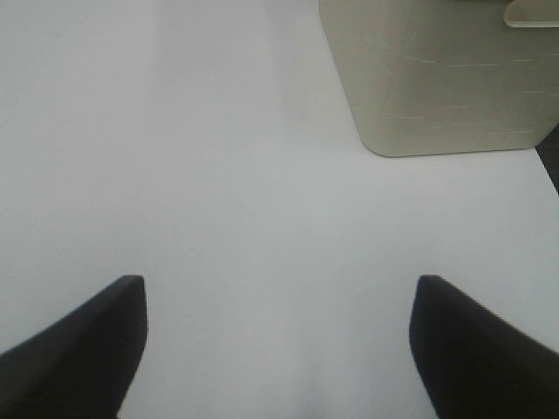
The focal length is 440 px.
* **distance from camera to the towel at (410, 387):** No towel visible.
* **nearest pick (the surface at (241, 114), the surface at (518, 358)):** The surface at (518, 358).
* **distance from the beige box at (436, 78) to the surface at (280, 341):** 248 millimetres.
